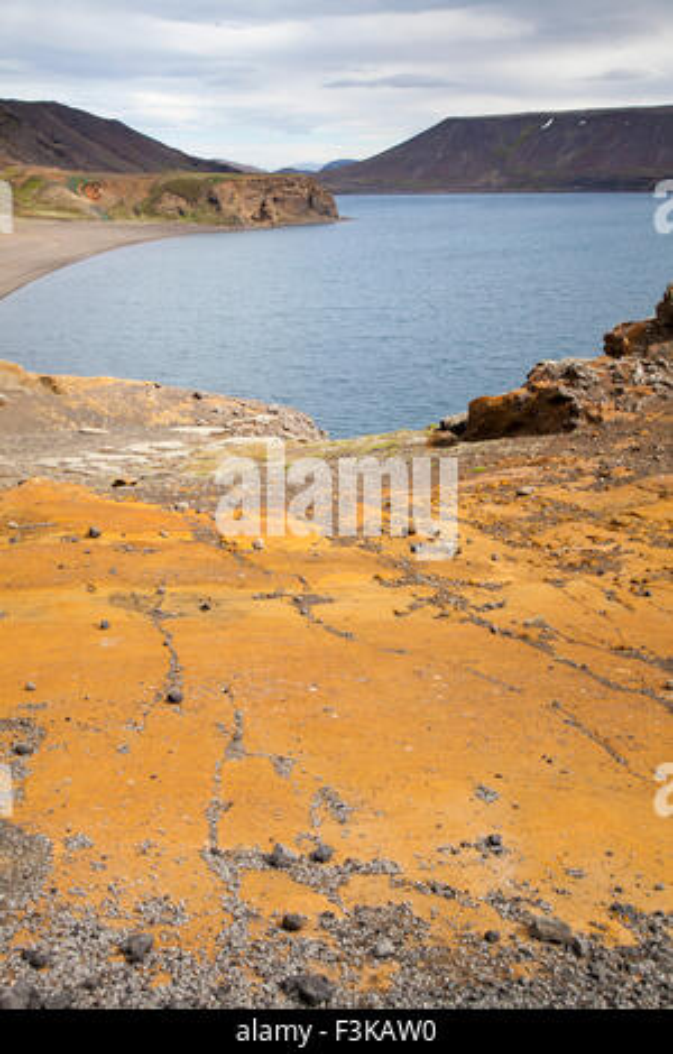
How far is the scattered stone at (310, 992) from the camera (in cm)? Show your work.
Endpoints: (281, 987), (333, 992)
Real size ~ 28.3 cm
Size in the image = sqrt((333 - 281)**2 + (992 - 987)**2) = 52 px
Focal length ~ 880 px
Distance = focal length * real size / size in the image = 880 * 28.3 / 52 = 478.9 cm
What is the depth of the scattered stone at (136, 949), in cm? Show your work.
Endpoints: (119, 948), (153, 948)
Real size ~ 19.3 cm
Size in the image = 153 - 119 = 34 px
Distance = focal length * real size / size in the image = 880 * 19.3 / 34 = 499.5 cm
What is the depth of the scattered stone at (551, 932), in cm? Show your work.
Endpoints: (526, 924), (575, 936)
Real size ~ 30.1 cm
Size in the image = sqrt((575 - 526)**2 + (936 - 924)**2) = 50 px
Distance = focal length * real size / size in the image = 880 * 30.1 / 50 = 529.8 cm
